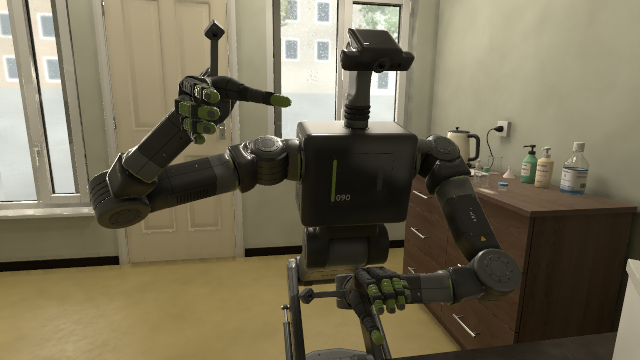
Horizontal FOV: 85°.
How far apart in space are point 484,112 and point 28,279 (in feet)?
10.52

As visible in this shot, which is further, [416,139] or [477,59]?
[477,59]

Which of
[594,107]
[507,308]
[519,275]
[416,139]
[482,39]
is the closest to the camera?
[519,275]

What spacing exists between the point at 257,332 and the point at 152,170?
1.47 metres

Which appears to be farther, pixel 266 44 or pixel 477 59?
pixel 266 44

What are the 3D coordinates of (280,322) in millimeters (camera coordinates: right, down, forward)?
(-218, 788, 1943)

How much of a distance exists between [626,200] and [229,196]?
7.532 ft

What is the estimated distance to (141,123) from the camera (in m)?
2.48

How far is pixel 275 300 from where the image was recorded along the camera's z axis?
2.17m

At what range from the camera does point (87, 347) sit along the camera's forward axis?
1.72 m

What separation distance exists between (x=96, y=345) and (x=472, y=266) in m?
1.85

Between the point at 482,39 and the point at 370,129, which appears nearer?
the point at 370,129

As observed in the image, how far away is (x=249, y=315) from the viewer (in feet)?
6.58

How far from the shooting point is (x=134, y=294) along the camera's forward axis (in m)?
2.22

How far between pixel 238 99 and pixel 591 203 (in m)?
1.44

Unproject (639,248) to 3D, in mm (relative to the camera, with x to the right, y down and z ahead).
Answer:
(1188, 255, 1306)

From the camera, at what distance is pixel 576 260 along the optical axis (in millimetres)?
1309

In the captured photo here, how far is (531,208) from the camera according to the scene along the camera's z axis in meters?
1.25

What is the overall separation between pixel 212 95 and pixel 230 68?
2310mm

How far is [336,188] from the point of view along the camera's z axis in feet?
2.82

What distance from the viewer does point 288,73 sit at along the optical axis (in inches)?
168.12

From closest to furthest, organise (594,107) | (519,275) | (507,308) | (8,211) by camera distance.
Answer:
(519,275), (507,308), (594,107), (8,211)

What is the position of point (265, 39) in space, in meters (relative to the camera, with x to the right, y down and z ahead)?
(-0.389, -1.002, 2.505)
